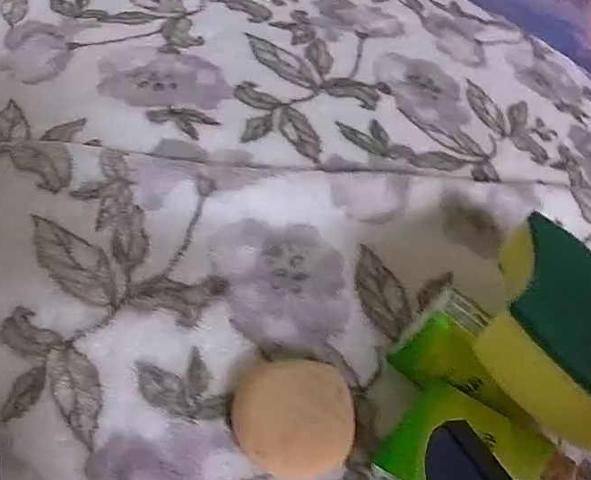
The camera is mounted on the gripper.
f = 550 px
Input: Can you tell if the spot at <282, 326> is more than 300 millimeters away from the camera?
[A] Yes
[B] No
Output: [B] No
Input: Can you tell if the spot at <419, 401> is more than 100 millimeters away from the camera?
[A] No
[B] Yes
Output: [B] Yes
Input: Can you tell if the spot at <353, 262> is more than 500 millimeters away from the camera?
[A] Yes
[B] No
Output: [B] No
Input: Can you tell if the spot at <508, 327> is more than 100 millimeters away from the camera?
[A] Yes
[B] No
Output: [A] Yes
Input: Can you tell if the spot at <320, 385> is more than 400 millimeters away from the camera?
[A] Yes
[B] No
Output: [B] No
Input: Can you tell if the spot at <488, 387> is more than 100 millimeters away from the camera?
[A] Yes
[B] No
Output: [A] Yes
